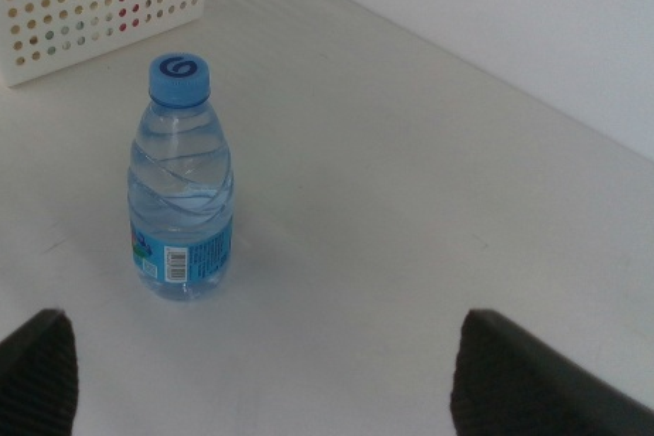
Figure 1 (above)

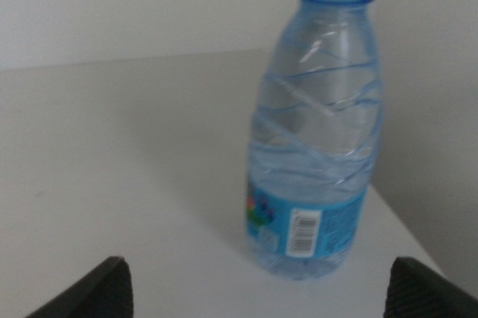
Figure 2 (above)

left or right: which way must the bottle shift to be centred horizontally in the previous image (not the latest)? right
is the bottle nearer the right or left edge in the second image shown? right
